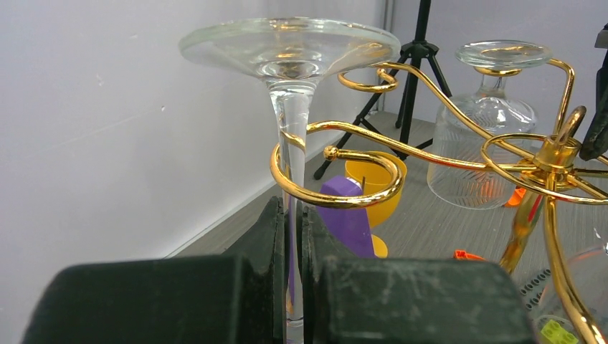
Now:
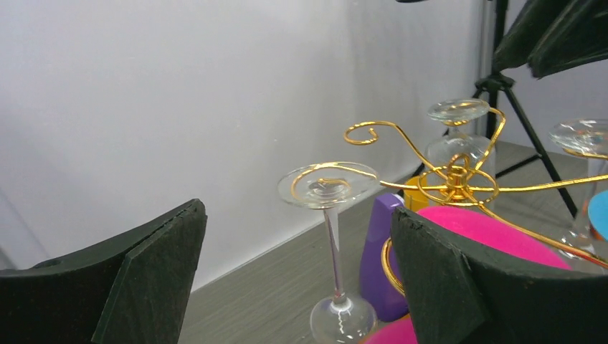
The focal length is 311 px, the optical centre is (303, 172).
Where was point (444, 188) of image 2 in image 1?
[530, 169]
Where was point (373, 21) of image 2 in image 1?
out of view
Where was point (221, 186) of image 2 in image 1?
[76, 180]
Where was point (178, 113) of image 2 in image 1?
out of view
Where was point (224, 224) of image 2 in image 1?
[86, 237]
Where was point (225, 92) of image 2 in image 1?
[70, 25]
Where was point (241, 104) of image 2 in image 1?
[102, 49]
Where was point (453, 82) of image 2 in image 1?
hidden
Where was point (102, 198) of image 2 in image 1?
out of view
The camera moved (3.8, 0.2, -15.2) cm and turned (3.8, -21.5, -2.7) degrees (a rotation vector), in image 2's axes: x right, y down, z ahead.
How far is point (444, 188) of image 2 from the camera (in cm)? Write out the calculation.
Match in image 1: (530, 169)
Lens distortion: small
With the camera's turn undone = (530, 169) rotated by (-3.8, 21.5, 2.7) degrees = (794, 214)
Disparity in x = 794 - 444 = 350 px
Pixels from centre = 794 - 303 = 491 px
Depth = (focal length * move right - pixels from centre * move ahead) / disparity = (311 * 3.8 - 491 * (-15.2)) / 350 = (1181.8 - (-7463.2)) / 350 = 8645 / 350 = 24.7 cm
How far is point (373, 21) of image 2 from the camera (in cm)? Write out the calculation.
Match in image 1: out of view, so can't triangulate
Depth by eye ≈ 70.2 cm
